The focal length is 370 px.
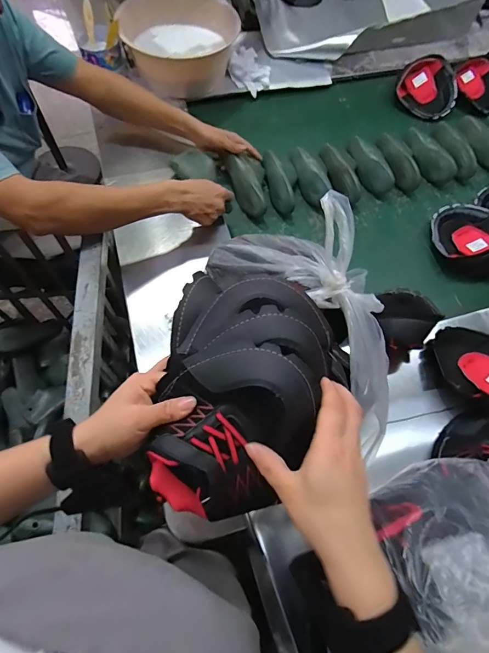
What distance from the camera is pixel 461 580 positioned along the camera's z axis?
373mm

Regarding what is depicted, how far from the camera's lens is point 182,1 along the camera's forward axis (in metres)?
1.02

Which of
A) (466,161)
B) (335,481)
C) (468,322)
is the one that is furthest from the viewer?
(466,161)

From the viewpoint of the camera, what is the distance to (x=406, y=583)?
1.248 feet

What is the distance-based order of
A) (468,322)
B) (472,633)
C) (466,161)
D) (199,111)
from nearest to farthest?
(472,633) < (468,322) < (466,161) < (199,111)

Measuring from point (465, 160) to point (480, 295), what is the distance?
381 mm

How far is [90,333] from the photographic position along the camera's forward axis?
2.001 feet

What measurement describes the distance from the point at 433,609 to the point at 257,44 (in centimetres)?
136.2

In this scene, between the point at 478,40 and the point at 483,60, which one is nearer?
the point at 483,60

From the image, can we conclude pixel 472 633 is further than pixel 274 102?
No

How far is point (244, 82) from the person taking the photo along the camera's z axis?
3.381 feet

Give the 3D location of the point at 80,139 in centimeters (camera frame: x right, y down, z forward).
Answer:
(-88.2, -100.3, 198.5)

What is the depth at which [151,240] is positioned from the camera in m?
0.81

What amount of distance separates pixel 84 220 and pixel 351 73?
955mm

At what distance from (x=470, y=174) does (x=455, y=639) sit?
98.8cm

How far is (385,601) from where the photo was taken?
0.25m

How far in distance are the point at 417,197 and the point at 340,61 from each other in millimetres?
505

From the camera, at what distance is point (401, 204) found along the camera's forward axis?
92.9 cm

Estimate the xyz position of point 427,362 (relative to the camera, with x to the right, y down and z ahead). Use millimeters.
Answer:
(352, 70, 711)

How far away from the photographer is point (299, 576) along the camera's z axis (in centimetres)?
52.0

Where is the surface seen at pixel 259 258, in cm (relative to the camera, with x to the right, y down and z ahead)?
(2.1, -10.0, 54.6)

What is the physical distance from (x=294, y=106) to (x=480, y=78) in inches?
21.99

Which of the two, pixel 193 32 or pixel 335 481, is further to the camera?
pixel 193 32
